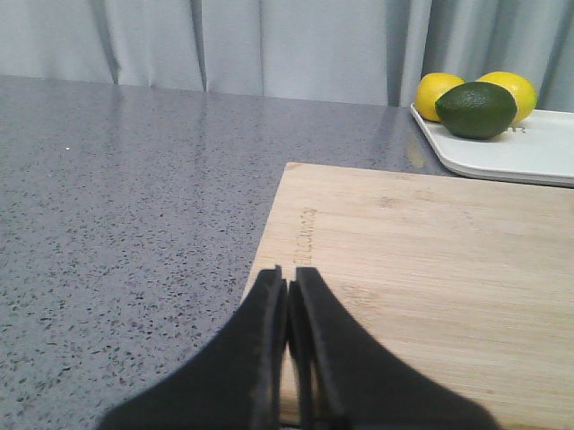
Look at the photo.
1. Tell me if the cutting board located at (430, 260) is nearer to the camera than 22in. (yes/no)
yes
2. Along the camera's depth axis, how much farther is point (556, 179) than point (9, 341)? Tell me briefly.
8in.
3. For this image, determine the depth of point (204, 276). Tell me briefly.
Looks like 10in.
4. distance camera point (352, 104)
Tell me briefly.
The camera is 26in from point (352, 104).
5. Under 12in from the camera, point (48, 291)? (yes/no)
yes
6. What's the spatial distance between the cutting board located at (430, 260) and point (556, 179)? Tell me briefly.
About 9in.
